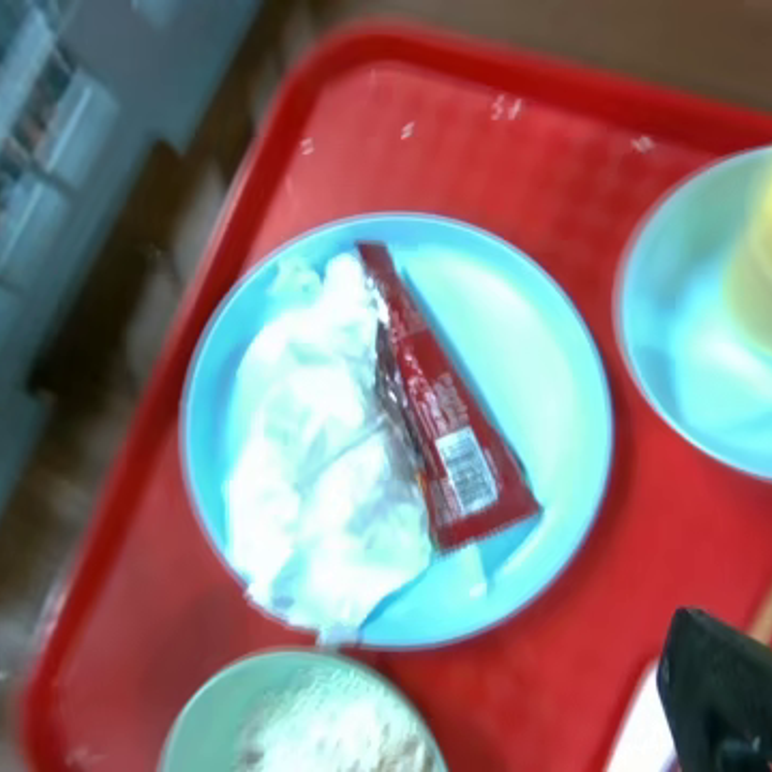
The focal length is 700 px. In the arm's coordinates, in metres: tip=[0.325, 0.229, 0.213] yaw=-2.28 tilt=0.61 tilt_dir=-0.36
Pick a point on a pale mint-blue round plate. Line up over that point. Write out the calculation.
Pale mint-blue round plate: pixel (507, 320)
Spot straight below the gripper: (442, 533)
Error right in the image: about 0.029 m
Error up in the image: about 0.092 m
Image right, in the arm's axes = (cos(yaw), sin(yaw)) = (cos(-2.28), sin(-2.28)) = (-0.651, -0.759)
Image up, in the arm's axes = (-sin(yaw), cos(yaw)) = (0.759, -0.651)
Move = error right * image right + error up * image up = 0.029 * (-0.651, -0.759) + 0.092 * (0.759, -0.651) = (0.051, -0.082) m
New position = tip + move = (0.325, 0.229) + (0.051, -0.082) = (0.376, 0.147) m
Distance to move = sqrt(0.051^2 + (-0.082)^2) = 0.097 m
Already lined up (within 0.02 m)? 0.097 >= 0.02, so no
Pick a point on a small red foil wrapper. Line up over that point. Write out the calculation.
Small red foil wrapper: pixel (472, 481)
Spot straight below the gripper: (442, 533)
Error right in the image: about 0.013 m
Error up in the image: about 0.022 m
Image right, in the arm's axes = (cos(yaw), sin(yaw)) = (cos(-2.28), sin(-2.28)) = (-0.651, -0.759)
Image up, in the arm's axes = (-sin(yaw), cos(yaw)) = (0.759, -0.651)
Move = error right * image right + error up * image up = 0.013 * (-0.651, -0.759) + 0.022 * (0.759, -0.651) = (0.008, -0.024) m
New position = tip + move = (0.325, 0.229) + (0.008, -0.024) = (0.333, 0.205) m
Distance to move = sqrt(0.008^2 + (-0.024)^2) = 0.025 m
Already lined up (within 0.02 m)? 0.025 >= 0.02, so no
